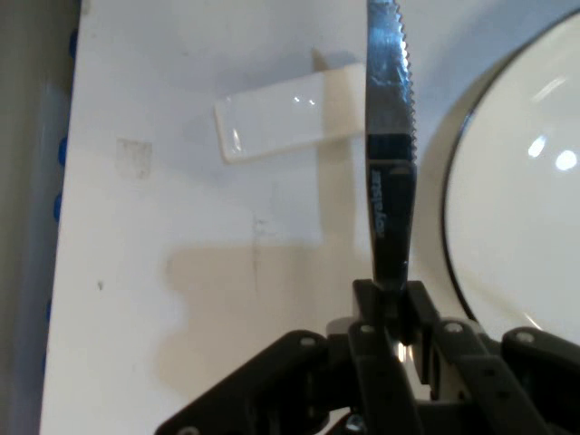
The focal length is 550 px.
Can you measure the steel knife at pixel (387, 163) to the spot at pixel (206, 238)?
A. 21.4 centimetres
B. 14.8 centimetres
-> B. 14.8 centimetres
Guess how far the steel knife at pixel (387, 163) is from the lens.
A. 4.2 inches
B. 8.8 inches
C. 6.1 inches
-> C. 6.1 inches
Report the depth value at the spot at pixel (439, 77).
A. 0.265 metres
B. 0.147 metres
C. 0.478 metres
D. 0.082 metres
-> A. 0.265 metres
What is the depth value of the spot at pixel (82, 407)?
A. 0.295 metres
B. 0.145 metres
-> A. 0.295 metres
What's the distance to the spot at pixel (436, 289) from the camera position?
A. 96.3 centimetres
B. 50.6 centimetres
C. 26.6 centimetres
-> C. 26.6 centimetres
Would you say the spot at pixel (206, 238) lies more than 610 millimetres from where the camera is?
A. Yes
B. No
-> B. No
